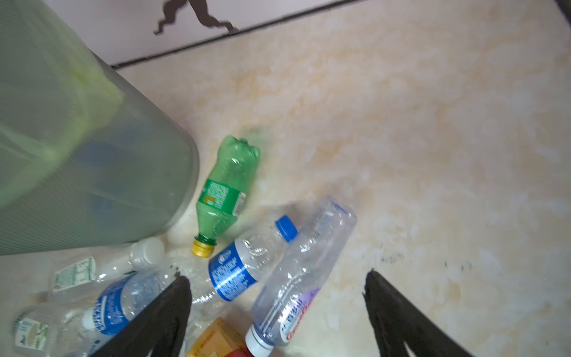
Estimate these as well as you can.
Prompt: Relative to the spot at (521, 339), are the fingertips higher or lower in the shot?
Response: higher

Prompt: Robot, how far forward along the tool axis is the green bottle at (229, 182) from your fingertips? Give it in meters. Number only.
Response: 0.175

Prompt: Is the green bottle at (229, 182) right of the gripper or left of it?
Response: left

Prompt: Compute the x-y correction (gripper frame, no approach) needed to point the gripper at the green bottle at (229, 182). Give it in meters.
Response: left by 0.062 / down by 0.051

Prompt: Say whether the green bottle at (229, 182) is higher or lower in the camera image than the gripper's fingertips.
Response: higher

